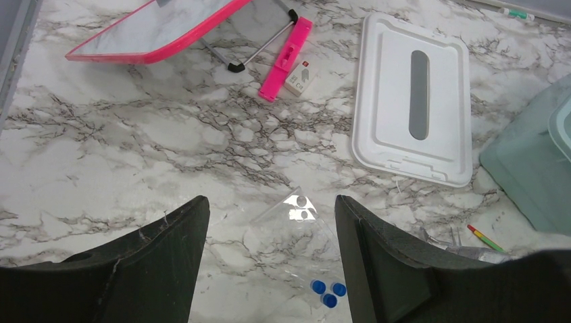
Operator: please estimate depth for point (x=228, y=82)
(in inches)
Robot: Approx. 17.1 in
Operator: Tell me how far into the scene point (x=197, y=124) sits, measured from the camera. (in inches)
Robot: Approx. 16.0 in
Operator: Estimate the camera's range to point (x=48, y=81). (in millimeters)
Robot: Approx. 378 mm
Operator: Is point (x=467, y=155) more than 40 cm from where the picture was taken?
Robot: Yes
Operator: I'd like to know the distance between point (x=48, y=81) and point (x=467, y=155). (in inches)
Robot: Approx. 24.5 in
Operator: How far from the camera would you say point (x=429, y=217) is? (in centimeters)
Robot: Approx. 44.9 cm
